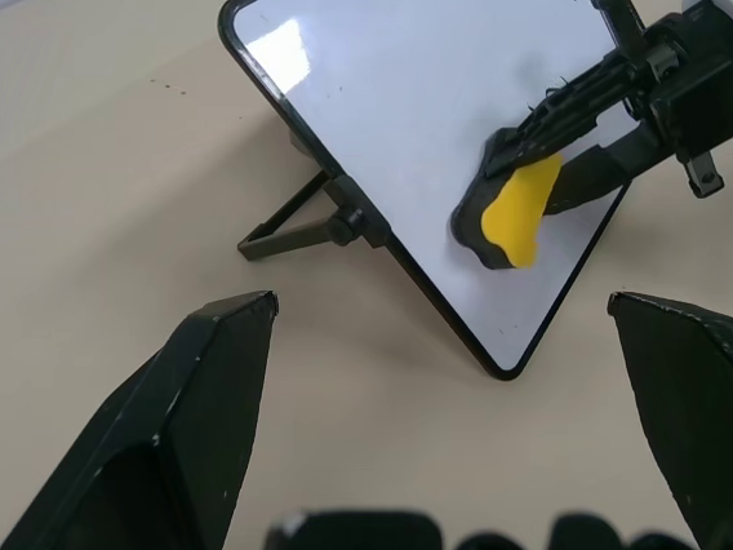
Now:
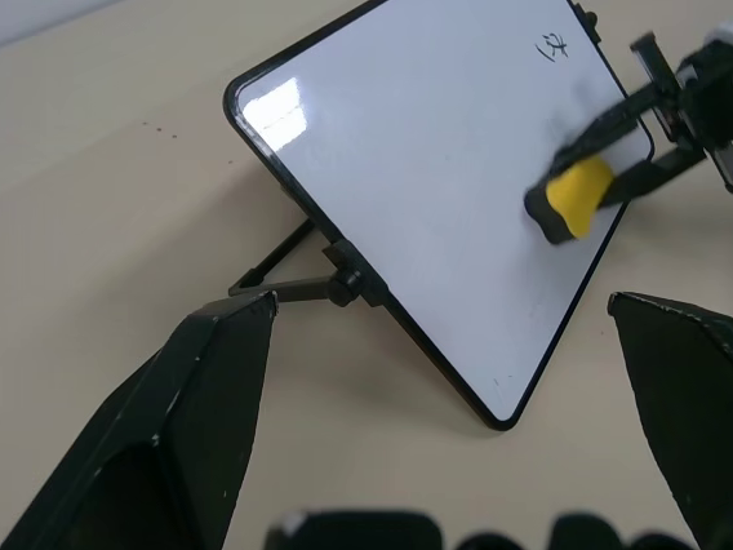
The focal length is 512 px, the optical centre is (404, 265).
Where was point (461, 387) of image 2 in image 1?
[467, 334]
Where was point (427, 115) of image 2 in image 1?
[436, 51]
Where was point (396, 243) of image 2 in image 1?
[401, 182]
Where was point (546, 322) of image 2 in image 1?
[559, 272]
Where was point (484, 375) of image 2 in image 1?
[491, 322]
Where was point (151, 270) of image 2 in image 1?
[160, 220]
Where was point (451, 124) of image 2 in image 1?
[461, 62]
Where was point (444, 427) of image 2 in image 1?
[450, 376]
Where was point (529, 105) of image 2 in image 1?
[546, 46]
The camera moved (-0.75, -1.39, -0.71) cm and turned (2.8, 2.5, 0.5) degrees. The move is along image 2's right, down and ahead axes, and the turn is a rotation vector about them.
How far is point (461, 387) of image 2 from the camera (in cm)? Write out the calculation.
In image 1: (467, 334)
Lens distortion: small
Without the rotation = (467, 334) rotated by (-2.8, -2.5, -0.5) degrees = (446, 359)
Shift in y = 359 - 387 = -28 px
Pixels from centre = 359 - 265 = 94 px
Depth = (focal length · move down - pixels from centre · move ahead) / shift = (512 · (-1.39) - 94 · (-0.71)) / (-28) = (-711.68 - (-66.74)) / (-28) = -644.94 / (-28) = 23.0 cm
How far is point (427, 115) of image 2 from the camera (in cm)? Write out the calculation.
In image 1: (436, 51)
Lens distortion: small
Without the rotation = (436, 51) rotated by (-2.8, -2.5, -0.5) degrees = (412, 80)
Shift in y = 80 - 115 = -35 px
Pixels from centre = 80 - 265 = -185 px
Depth = (focal length · move down - pixels from centre · move ahead) / shift = (512 · (-1.39) - (-185) · (-0.71)) / (-35) = (-711.68 - 131.35) / (-35) = -843.03 / (-35) = 24.1 cm
